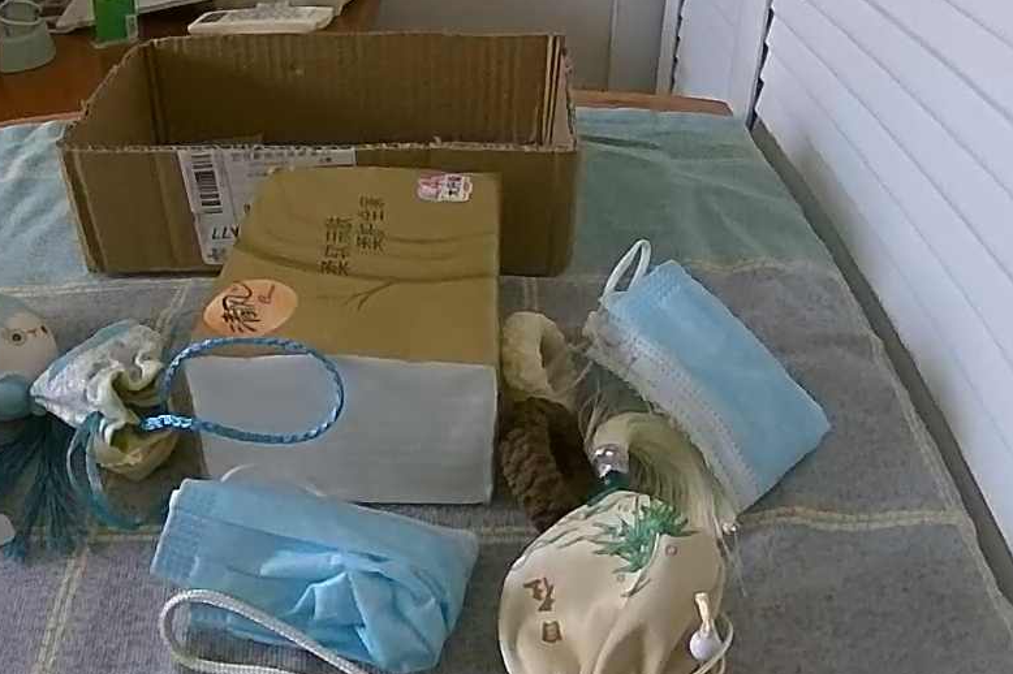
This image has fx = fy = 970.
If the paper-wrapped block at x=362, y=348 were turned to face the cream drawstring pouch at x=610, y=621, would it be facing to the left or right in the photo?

right

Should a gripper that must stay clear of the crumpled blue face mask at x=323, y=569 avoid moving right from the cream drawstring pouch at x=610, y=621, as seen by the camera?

no

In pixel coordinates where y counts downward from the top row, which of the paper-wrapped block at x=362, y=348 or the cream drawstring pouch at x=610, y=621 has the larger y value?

the cream drawstring pouch

